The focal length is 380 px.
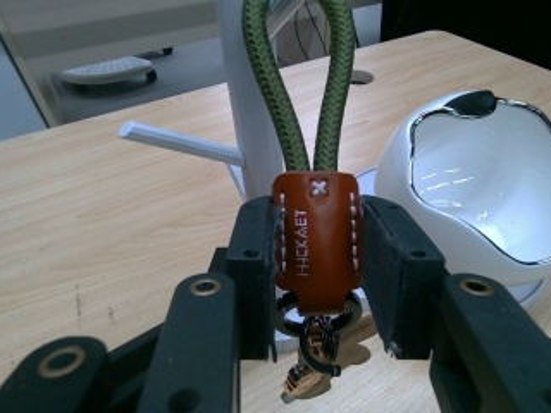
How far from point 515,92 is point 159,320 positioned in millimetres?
508

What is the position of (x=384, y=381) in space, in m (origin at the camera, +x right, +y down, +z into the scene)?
(0.067, 0.107, 0.227)

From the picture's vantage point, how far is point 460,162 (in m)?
0.272

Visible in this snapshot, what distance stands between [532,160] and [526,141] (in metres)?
0.016

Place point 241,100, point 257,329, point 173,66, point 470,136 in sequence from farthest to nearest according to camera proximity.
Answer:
point 173,66
point 470,136
point 241,100
point 257,329

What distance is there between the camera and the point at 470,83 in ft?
1.648

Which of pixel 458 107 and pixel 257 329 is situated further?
pixel 458 107

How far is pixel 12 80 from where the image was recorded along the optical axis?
3.785 feet

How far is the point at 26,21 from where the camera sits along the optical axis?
1.093 meters

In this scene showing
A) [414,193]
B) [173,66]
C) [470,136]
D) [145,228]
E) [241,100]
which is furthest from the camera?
[173,66]

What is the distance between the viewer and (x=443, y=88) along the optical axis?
495mm

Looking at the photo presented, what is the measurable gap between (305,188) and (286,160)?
0.053 feet

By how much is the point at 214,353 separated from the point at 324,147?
6.7cm

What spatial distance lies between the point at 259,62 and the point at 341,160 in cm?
29.2

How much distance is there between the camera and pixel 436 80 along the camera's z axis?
0.514m

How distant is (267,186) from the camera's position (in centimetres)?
17.8

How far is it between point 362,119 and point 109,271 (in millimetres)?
318

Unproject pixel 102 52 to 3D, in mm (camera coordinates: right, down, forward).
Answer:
(-574, -511, 1241)

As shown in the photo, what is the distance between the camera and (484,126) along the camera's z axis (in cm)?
26.5

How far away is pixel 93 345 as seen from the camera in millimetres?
61

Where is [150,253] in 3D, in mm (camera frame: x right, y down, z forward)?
(-102, 39, 308)

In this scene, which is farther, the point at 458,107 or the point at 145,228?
the point at 145,228

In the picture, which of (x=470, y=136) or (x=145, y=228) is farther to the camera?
(x=145, y=228)
